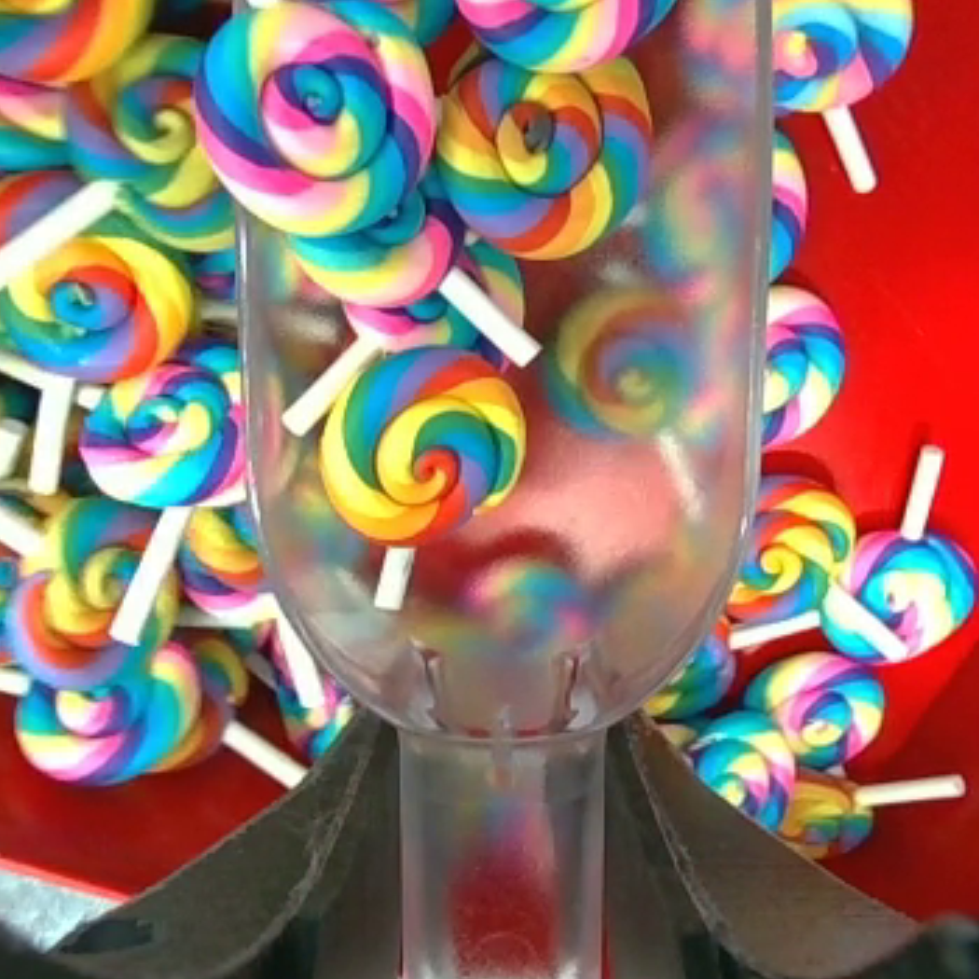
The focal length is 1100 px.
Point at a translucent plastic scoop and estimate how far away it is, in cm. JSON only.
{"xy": [546, 613], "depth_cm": 12.5}
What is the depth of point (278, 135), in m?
0.104
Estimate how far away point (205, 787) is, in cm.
17.0
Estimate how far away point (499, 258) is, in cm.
11.9
